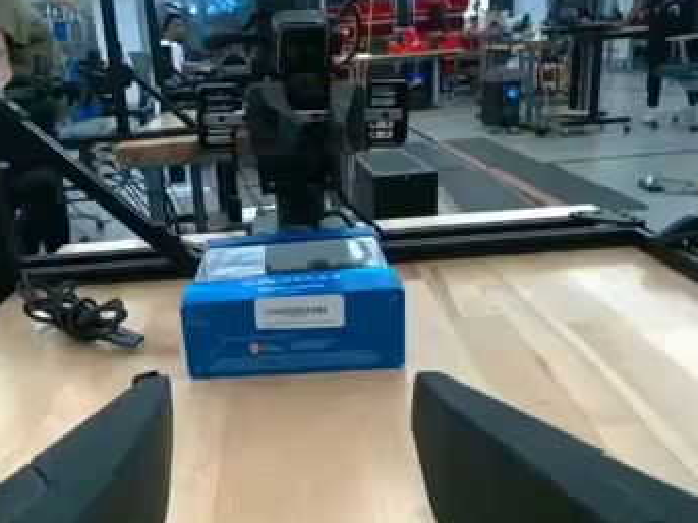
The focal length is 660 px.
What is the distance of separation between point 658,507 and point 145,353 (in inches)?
21.43

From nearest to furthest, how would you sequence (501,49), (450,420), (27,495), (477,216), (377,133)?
1. (27,495)
2. (450,420)
3. (377,133)
4. (477,216)
5. (501,49)

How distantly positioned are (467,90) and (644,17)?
1311 mm

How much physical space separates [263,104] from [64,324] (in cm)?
27.2

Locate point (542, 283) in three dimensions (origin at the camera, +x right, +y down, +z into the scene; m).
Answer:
(0.186, 0.023, 0.689)

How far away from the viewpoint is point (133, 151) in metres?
2.071

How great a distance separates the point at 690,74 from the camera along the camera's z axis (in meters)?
5.104

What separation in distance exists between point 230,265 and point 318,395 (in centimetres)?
15.3

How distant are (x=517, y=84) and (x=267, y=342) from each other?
5.320 meters

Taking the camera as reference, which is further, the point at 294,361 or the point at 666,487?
the point at 294,361

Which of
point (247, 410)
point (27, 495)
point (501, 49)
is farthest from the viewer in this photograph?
point (501, 49)

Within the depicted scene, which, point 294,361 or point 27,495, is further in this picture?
point 294,361

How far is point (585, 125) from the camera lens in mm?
5506

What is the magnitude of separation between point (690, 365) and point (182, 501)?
37.4cm

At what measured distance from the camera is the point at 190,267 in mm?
761

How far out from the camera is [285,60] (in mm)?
587

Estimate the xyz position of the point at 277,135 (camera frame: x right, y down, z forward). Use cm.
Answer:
(-6.1, -10.5, 55.6)

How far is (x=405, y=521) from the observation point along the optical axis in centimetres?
35.5

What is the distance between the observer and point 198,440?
43.2 centimetres

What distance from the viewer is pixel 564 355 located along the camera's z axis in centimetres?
53.9

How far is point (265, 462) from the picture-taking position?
1.332 ft

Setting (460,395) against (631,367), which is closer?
(460,395)

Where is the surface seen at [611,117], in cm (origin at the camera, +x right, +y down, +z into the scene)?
(199.8, -111.1, 556.2)
